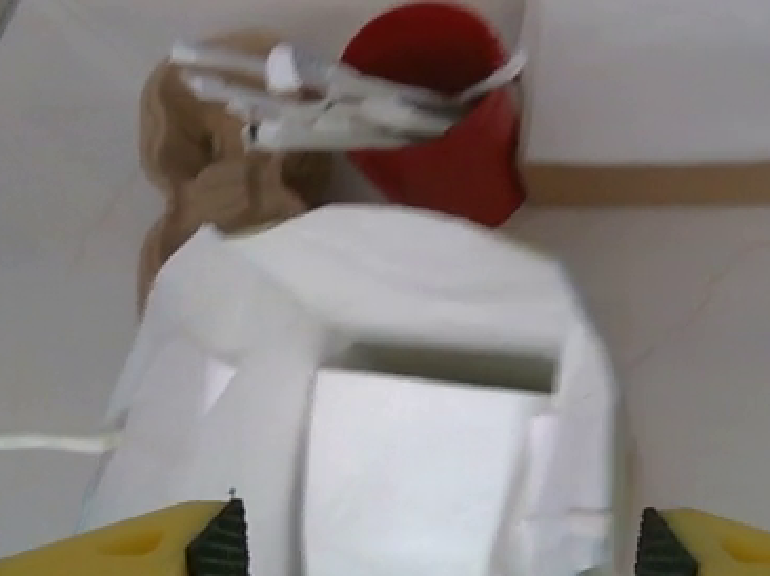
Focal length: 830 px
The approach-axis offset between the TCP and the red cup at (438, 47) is 416 millimeters.
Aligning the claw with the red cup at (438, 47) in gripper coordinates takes 1 millimeter to the left and 40 millimeters down.
